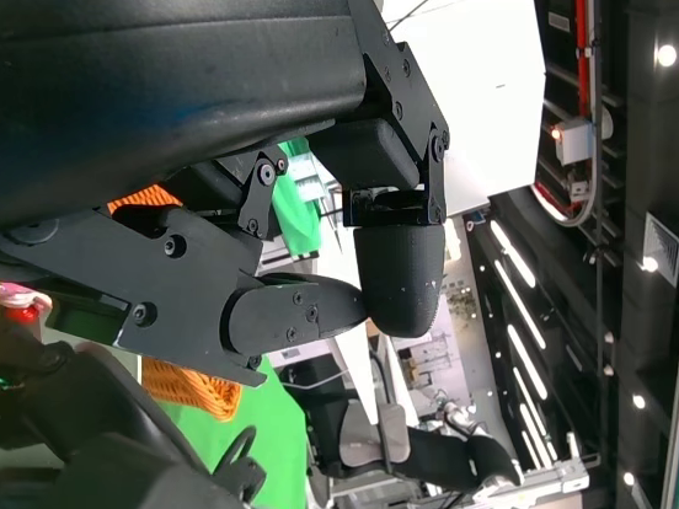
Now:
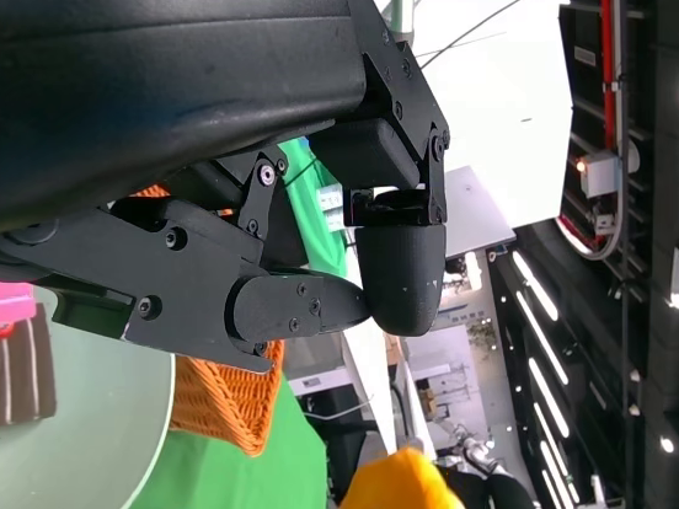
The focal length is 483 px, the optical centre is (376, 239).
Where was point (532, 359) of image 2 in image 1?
[510, 326]
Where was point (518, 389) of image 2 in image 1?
[498, 355]
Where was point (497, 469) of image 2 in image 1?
[477, 430]
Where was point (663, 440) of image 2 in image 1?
[635, 397]
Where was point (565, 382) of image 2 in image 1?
[542, 347]
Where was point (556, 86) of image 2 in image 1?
[529, 51]
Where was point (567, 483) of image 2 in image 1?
[546, 442]
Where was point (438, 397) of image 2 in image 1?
[420, 366]
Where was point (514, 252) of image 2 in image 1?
[492, 221]
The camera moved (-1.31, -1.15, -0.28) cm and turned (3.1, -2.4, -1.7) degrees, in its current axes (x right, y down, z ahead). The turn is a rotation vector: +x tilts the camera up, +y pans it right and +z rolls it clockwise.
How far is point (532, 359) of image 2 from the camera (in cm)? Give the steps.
Match in image 1: (510, 326)
Lens distortion: small
With the camera's turn undone = (510, 326) rotated by (-3.1, 2.4, 1.7) degrees = (531, 359)
Shift in x = 531 − 532 = -1 px, too small to triangulate
Depth by eye ≈ 607.1 cm
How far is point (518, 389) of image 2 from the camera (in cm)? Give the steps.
Match in image 1: (498, 355)
Lens distortion: small
With the camera's turn undone = (498, 355) rotated by (-3.1, 2.4, 1.7) degrees = (518, 389)
Shift in x = 518 − 518 = 0 px, too small to triangulate
Depth by eye ≈ 602.6 cm
